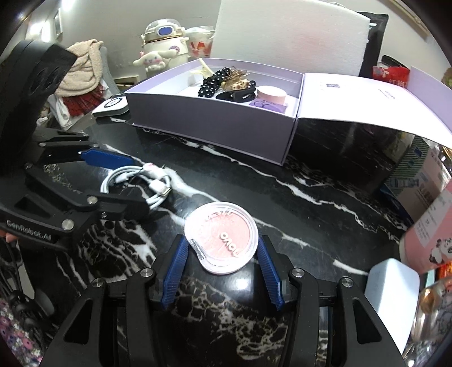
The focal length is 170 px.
If both were the same real size, which would look bigger in the photo: the black hair clip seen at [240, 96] or the round pink makeup compact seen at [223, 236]?
Answer:
the round pink makeup compact
With image rows numbered from the top starting at zero, is the row number of the black hair clip smaller than that of the round pink makeup compact?
Answer:
yes
